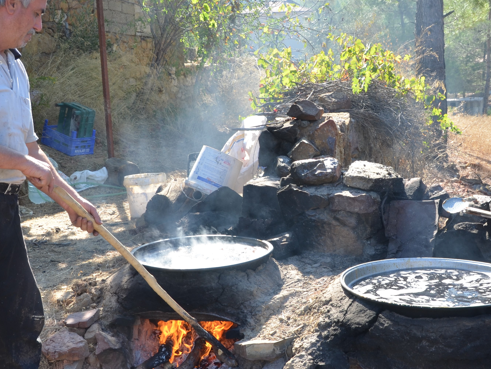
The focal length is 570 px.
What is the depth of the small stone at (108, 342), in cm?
362.5
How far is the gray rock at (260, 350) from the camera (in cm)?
340.2
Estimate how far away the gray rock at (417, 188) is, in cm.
503.9
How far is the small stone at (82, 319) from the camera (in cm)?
378.5
